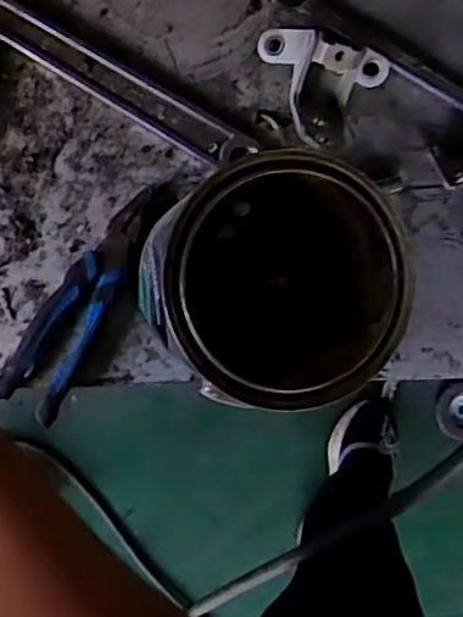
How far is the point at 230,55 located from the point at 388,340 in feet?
0.91

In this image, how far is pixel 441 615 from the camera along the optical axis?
1327 mm

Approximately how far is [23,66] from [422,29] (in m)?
0.33

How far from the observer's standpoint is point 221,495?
3.616 ft

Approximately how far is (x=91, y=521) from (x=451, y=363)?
65.2cm

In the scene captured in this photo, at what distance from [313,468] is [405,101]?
68.3 centimetres

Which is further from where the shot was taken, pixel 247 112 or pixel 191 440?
pixel 191 440

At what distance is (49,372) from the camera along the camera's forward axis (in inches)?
21.79

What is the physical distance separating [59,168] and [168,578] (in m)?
0.77

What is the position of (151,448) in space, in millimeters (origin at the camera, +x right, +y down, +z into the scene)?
(-122, 213, 1086)

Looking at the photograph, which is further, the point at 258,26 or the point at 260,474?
the point at 260,474

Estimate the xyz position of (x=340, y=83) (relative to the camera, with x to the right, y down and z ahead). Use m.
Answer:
(0.087, -0.182, 0.591)

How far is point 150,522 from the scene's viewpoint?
1087mm

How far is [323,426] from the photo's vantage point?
116.9cm

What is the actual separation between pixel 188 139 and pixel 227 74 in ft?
0.21

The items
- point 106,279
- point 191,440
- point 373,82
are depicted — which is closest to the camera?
point 106,279

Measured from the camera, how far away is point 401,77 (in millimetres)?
622

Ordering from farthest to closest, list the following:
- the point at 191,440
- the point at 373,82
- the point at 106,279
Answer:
the point at 191,440 > the point at 373,82 > the point at 106,279

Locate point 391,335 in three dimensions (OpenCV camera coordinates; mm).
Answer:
(101, 18, 461)

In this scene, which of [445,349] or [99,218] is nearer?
[99,218]

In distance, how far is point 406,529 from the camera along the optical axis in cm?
128.4

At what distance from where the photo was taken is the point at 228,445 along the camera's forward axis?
112.2 cm

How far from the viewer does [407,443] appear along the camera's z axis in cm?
116.7
